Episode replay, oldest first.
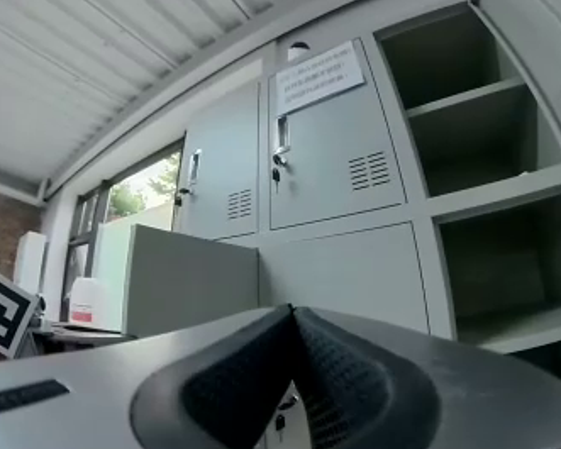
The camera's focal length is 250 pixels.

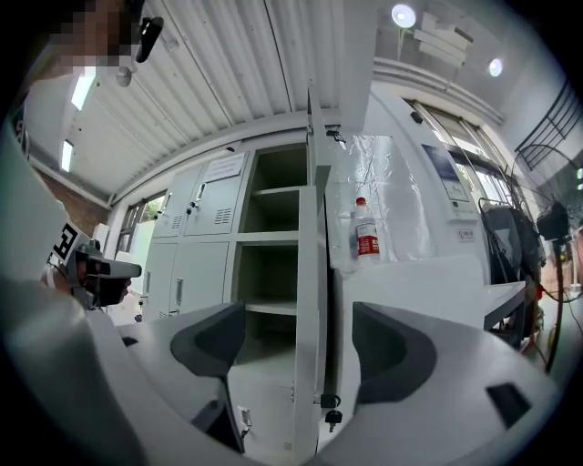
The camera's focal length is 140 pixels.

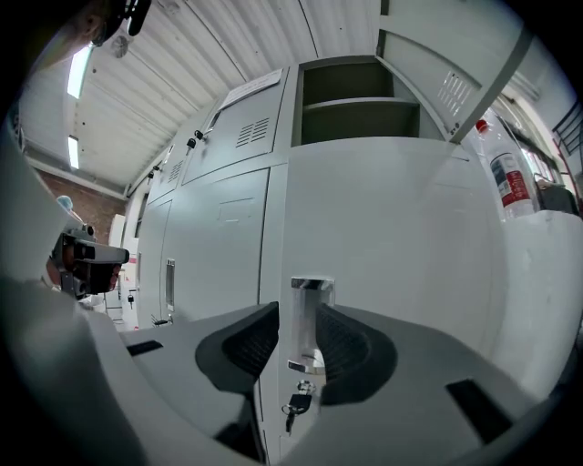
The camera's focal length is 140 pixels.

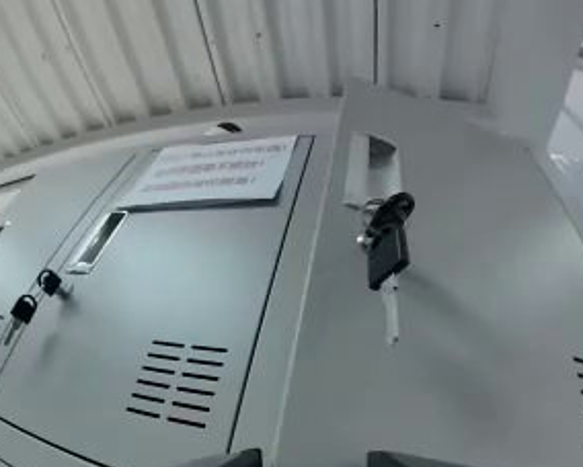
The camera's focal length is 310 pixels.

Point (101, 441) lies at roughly 17 cm from the camera.
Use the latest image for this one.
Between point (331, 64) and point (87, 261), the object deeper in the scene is point (331, 64).
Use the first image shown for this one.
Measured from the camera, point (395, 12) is 94 cm away.
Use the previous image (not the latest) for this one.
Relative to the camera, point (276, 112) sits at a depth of 21 cm.
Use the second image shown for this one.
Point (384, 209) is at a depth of 47 cm.
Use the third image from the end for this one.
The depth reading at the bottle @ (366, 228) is 38 cm.
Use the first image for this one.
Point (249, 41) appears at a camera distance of 134 cm.
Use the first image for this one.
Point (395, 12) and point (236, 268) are 139 cm apart.
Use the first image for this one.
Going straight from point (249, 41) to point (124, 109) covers 150 cm.
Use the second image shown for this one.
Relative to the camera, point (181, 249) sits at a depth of 49 cm.
